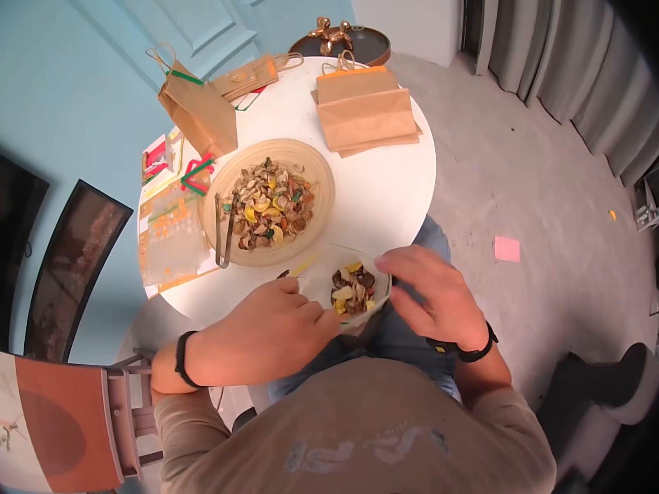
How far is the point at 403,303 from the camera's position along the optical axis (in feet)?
0.885

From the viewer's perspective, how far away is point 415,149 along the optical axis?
513 mm

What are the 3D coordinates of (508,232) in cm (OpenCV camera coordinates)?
(86.0, -6.3, 98.3)

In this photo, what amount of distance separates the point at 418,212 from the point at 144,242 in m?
0.724

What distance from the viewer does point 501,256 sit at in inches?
37.71

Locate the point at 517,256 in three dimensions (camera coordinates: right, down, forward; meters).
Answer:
(0.892, 0.050, 0.948)

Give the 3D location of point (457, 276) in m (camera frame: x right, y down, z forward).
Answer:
(0.133, 0.030, 0.236)

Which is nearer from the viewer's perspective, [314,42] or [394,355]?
[394,355]

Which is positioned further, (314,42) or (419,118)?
(314,42)

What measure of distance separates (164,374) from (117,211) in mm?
958

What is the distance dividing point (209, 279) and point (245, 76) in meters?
0.685

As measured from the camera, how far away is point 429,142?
514 mm

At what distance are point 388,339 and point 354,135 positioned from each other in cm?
47.9

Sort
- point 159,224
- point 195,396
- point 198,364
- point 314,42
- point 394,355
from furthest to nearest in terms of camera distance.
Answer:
1. point 314,42
2. point 159,224
3. point 394,355
4. point 195,396
5. point 198,364

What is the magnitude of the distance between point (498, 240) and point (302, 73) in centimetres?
106.6

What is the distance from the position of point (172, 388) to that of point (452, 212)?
116.7 cm

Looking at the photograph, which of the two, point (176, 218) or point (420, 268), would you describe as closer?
point (420, 268)

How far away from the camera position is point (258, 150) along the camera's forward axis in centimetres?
53.9

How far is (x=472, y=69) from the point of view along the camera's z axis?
4.367 ft

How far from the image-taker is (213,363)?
20.1 centimetres

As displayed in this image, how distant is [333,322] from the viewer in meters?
0.248

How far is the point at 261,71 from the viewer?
69.3 centimetres

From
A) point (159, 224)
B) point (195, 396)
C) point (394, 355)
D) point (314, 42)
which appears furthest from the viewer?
point (314, 42)
